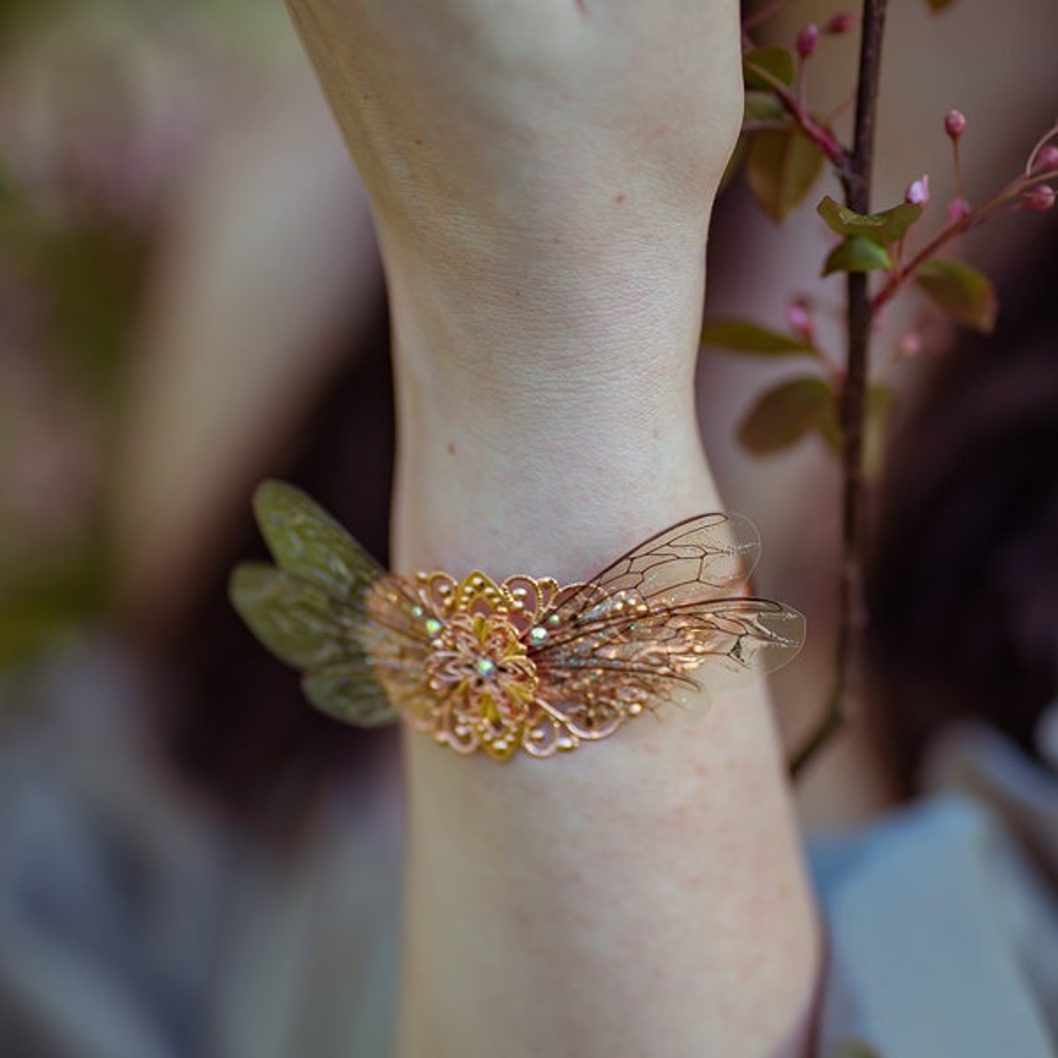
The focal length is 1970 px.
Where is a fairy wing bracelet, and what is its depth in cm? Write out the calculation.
Location: (506, 630)
Edges: (237, 609), (803, 640)
Span in the image = sqrt((803 - 237)^2 + (640 - 609)^2) = 567 px
Actual span ≈ 10.2 cm
Distance = focal length * actual span / span in the image = 1970 * 10.2 / 567 = 35.4 cm
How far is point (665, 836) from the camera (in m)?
0.362
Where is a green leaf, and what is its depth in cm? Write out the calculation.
Location: (752, 339)
Edges: (702, 328), (815, 351)
Span in the image = sqrt((815 - 702)^2 + (351 - 328)^2) = 115 px
Actual span ≈ 2.2 cm
Distance = focal length * actual span / span in the image = 1970 * 2.2 / 115 = 37.7 cm
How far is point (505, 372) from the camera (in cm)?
33.8
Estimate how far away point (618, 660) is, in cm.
35.0
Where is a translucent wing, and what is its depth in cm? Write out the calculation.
Location: (662, 626)
Edges: (542, 686), (753, 563)
Span in the image = sqrt((753 - 542)^2 + (686 - 563)^2) = 244 px
Actual span ≈ 4.3 cm
Distance = focal length * actual span / span in the image = 1970 * 4.3 / 244 = 34.7 cm
